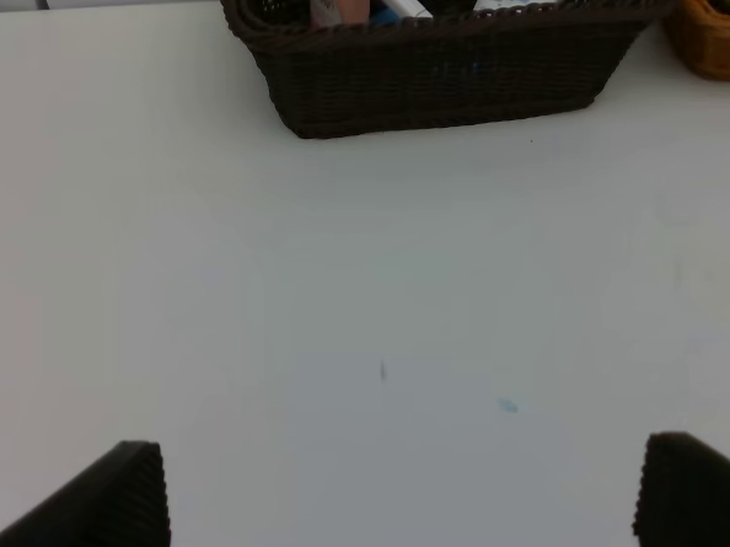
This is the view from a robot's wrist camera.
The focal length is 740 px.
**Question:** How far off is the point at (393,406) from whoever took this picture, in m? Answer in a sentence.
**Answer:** From where the picture was taken, the point at (393,406) is about 0.41 m away.

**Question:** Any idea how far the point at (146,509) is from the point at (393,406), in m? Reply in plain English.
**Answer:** Straight-line distance, the point at (146,509) to the point at (393,406): 0.30 m.

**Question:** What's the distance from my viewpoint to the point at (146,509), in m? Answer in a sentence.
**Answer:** The point at (146,509) is at a depth of 0.11 m.

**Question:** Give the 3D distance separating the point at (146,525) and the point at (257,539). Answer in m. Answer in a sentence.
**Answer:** The distance separating the point at (146,525) and the point at (257,539) is roughly 0.26 m.

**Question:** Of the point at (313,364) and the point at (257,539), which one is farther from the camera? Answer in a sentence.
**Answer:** Measured from the camera, the farther of the point at (257,539) and the point at (313,364) is the point at (313,364).

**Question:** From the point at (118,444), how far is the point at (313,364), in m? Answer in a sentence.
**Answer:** From the point at (118,444) to the point at (313,364) it is 0.11 m.

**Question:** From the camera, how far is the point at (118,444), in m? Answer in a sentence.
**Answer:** The camera sees the point at (118,444) at a depth of 0.39 m.

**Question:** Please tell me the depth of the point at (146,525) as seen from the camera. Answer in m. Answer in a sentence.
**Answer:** Seen from the camera, the point at (146,525) lies at a depth of 0.11 m.

